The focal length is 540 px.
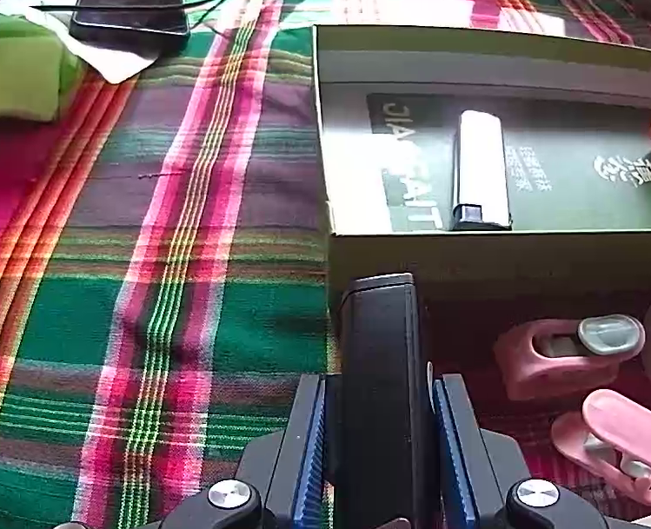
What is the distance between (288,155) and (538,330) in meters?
0.135

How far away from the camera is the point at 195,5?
31.8 cm

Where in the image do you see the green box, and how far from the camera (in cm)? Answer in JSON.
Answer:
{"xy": [560, 255], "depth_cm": 16.6}

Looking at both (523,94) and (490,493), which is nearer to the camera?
(490,493)

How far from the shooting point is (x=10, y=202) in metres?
0.219

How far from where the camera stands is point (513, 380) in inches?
5.97

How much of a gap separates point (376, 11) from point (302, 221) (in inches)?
8.24

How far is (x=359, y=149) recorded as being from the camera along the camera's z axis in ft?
0.779

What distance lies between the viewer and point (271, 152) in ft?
0.782

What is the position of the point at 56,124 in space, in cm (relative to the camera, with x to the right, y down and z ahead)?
(-14.7, -7.4, 25.7)

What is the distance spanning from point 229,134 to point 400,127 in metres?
0.082

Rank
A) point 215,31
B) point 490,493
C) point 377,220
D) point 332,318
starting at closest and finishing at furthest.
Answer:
point 490,493, point 332,318, point 377,220, point 215,31

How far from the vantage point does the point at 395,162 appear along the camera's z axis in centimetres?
23.2

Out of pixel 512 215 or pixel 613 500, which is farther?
pixel 512 215

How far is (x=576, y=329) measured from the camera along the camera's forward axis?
158 mm

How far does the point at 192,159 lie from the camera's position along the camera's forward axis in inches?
9.26

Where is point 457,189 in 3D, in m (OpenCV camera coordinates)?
(0.053, -0.030, 0.209)

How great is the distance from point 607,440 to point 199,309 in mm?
138
